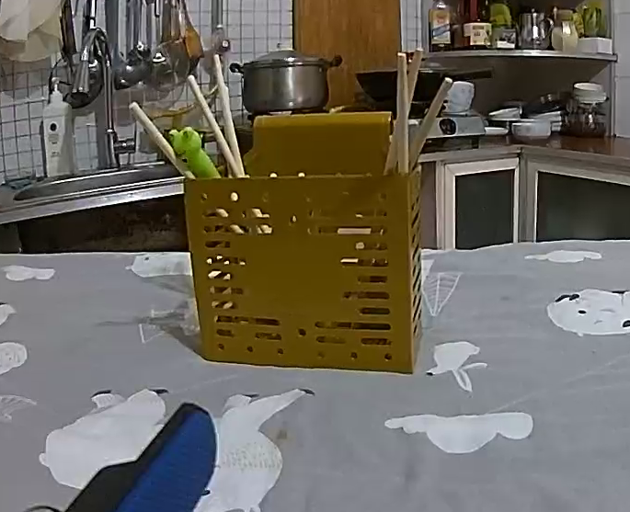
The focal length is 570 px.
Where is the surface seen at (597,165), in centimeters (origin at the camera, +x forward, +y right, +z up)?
(138.5, 75.6, 24.6)

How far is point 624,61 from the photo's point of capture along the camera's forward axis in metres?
1.784

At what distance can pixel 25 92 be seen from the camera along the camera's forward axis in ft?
4.938

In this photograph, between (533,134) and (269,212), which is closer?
(269,212)

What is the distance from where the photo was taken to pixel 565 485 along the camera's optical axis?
232mm

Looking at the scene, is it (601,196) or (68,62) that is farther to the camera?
(68,62)

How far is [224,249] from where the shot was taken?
374 mm

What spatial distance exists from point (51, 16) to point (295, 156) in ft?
4.372

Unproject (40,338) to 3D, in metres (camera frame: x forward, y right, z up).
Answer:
(0.444, -0.240, -0.070)

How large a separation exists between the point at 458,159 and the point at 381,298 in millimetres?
1278

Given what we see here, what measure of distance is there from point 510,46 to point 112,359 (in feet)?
6.259

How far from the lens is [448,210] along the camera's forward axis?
1.563 metres

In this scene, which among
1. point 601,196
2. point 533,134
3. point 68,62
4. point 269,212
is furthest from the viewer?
point 533,134

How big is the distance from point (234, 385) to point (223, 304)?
0.057m

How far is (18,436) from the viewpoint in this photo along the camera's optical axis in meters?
0.304

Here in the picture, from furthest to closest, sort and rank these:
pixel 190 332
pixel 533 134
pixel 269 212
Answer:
pixel 533 134 > pixel 190 332 > pixel 269 212

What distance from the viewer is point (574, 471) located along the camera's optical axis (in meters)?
0.240

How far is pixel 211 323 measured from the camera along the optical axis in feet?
1.291

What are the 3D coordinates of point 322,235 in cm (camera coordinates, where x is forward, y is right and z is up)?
(35.3, 0.4, 1.2)

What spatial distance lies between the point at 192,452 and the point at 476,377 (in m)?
0.275

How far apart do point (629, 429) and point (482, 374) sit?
105 mm

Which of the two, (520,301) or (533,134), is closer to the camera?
(520,301)

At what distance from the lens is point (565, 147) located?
61.13 inches
